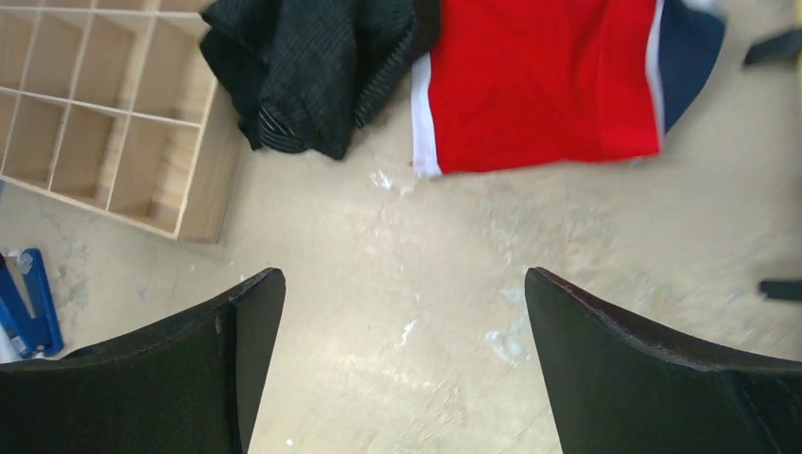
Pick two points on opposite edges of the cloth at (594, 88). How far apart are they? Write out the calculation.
Actual span ≈ 21.1 cm
Endpoints: (412, 88), (701, 88)
Span in the image = 701 - 412 = 289 px
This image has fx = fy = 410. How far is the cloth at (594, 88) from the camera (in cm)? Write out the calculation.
Depth = focal length × actual span / span in the image = 410 × 21.1 / 289 = 29.9 cm
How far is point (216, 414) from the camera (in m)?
0.10
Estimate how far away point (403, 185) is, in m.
0.36
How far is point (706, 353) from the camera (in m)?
0.07
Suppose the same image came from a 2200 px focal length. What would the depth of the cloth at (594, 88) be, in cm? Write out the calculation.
Depth = focal length × actual span / span in the image = 2200 × 21.1 / 289 = 160.6 cm
